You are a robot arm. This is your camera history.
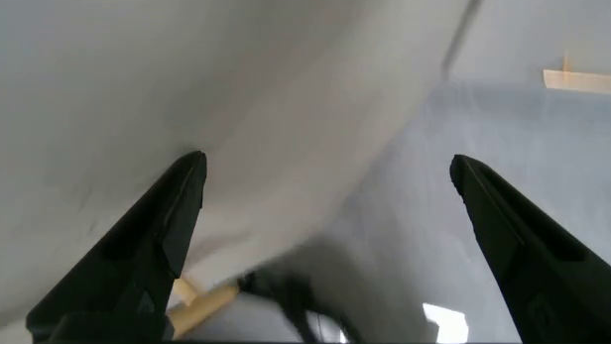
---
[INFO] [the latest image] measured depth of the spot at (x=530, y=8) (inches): 14.7
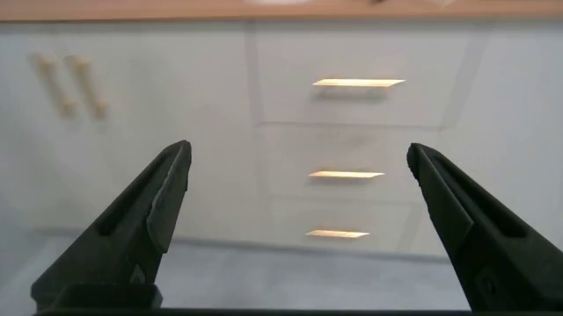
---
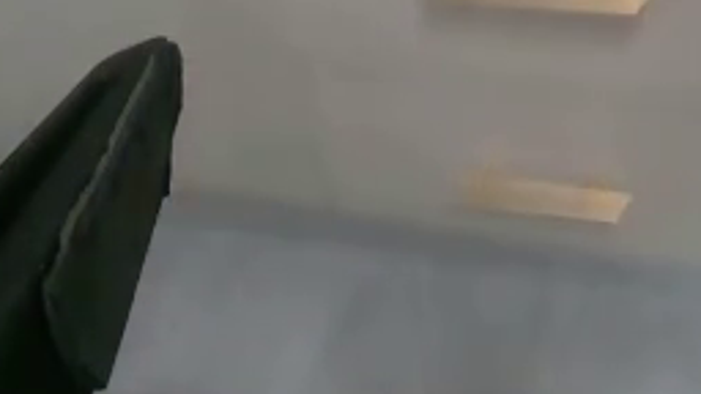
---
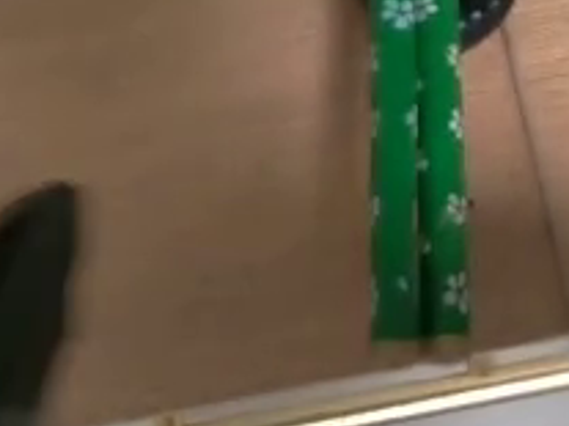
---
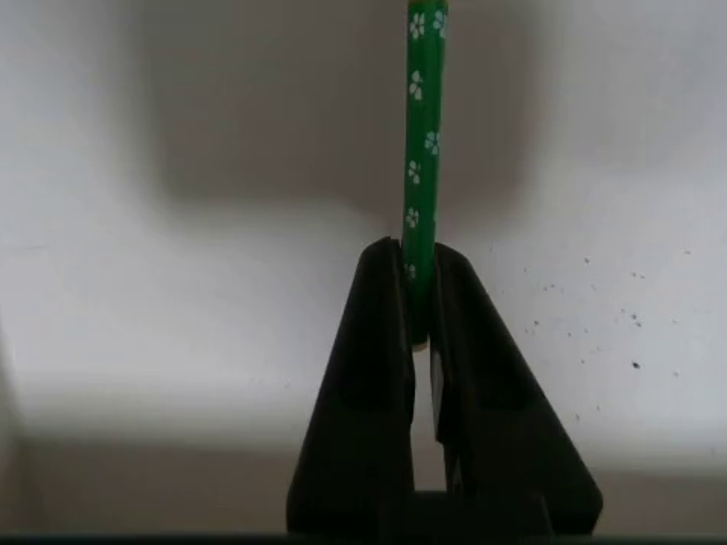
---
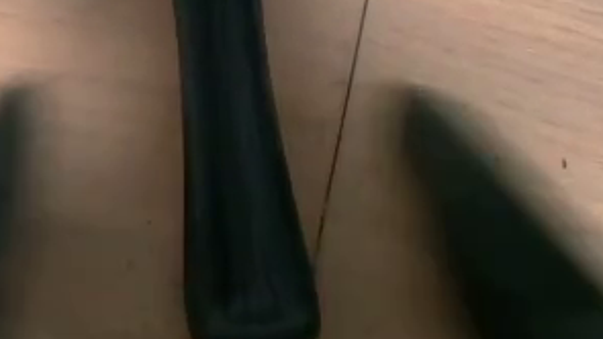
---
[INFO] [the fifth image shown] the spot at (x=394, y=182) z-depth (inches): 5.2
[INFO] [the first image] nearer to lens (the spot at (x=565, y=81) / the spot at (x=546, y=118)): spot at (x=565, y=81)
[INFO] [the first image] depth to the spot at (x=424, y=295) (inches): 26.2
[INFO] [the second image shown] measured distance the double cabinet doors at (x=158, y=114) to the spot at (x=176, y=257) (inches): 21.6
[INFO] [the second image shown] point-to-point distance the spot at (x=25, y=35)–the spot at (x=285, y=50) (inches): 19.9
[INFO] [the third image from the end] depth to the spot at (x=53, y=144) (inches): 5.8
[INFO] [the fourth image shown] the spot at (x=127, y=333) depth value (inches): 5.5
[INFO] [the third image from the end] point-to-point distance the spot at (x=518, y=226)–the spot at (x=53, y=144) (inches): 2.9
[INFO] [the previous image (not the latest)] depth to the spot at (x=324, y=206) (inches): 5.4
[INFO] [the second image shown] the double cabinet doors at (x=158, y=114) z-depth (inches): 25.4
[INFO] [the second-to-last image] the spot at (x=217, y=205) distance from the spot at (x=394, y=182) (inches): 1.9
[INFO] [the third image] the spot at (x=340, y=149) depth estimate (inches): 32.8
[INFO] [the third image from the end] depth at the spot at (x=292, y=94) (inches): 5.7
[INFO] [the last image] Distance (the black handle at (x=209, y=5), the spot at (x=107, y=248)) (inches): 1.9
